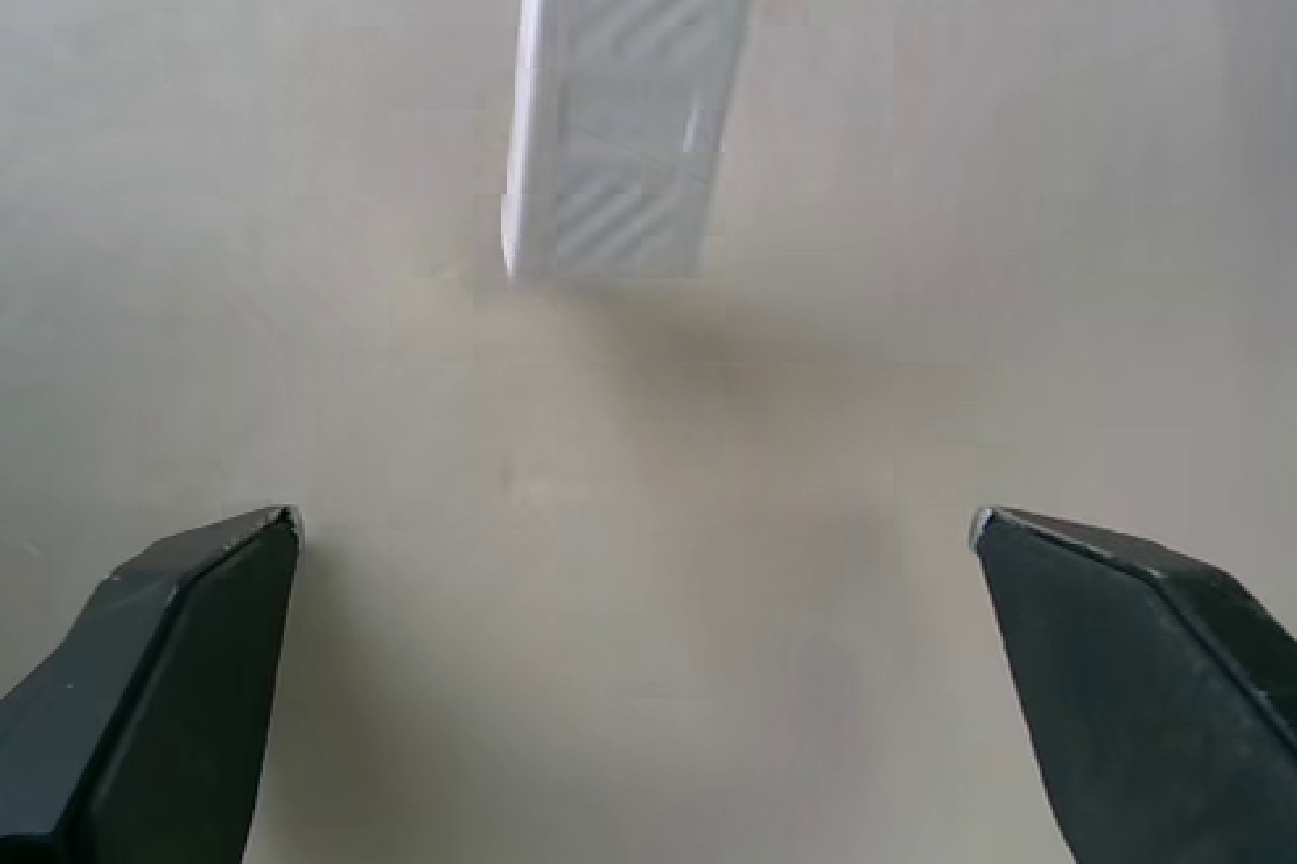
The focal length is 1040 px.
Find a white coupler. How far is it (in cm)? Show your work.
Location: (628, 80)
Endpoints: (514, 60), (734, 79)
Apparent span = sqrt((734 - 514)^2 + (79 - 60)^2) = 221 px
Physical span ≈ 1.9 cm
Depth = focal length * physical span / apparent span = 1040 * 1.9 / 221 = 8.9 cm
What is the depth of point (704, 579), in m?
0.110
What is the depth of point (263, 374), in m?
0.103
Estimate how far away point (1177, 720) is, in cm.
7.2
